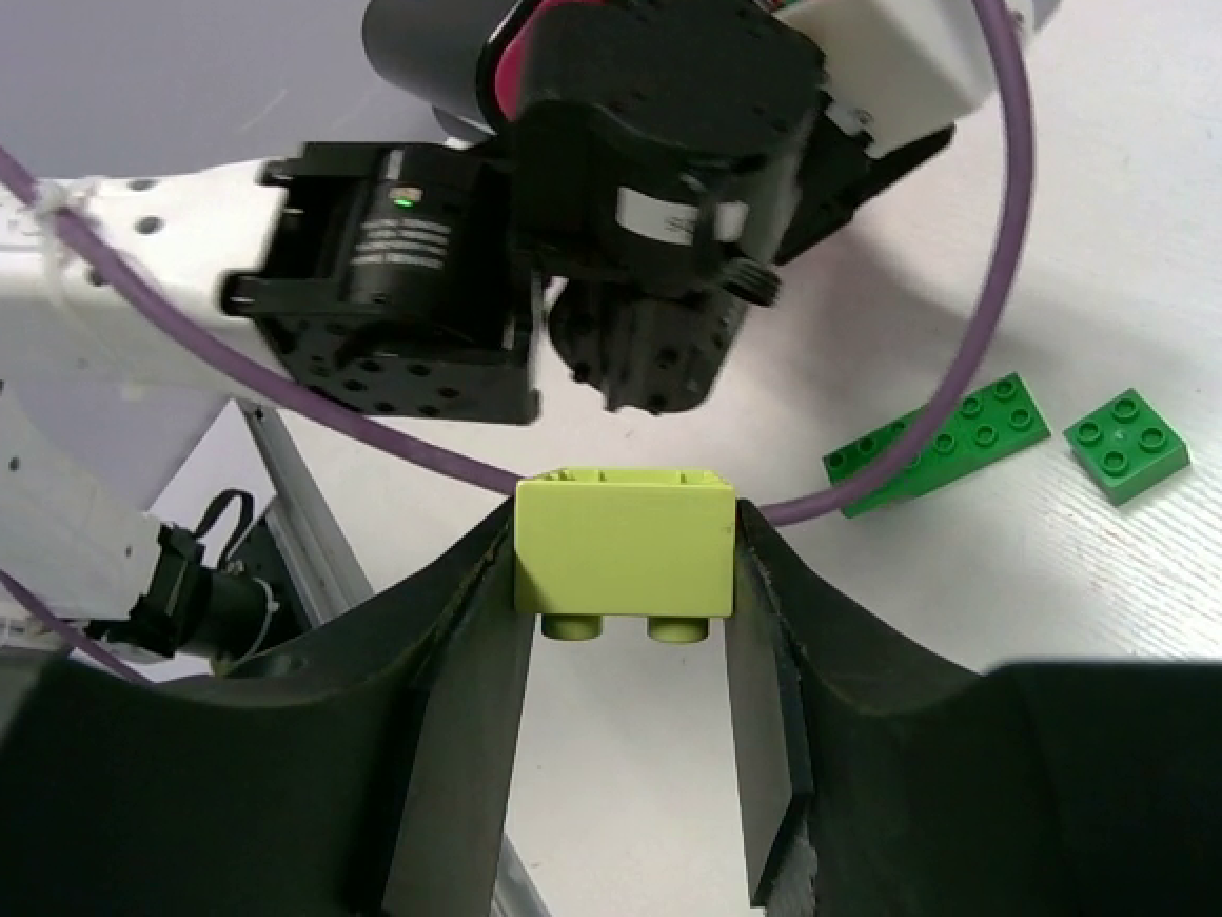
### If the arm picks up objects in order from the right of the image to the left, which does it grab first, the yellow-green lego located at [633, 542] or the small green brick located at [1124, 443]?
the small green brick

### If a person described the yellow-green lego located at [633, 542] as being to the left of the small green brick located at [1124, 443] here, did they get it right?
yes

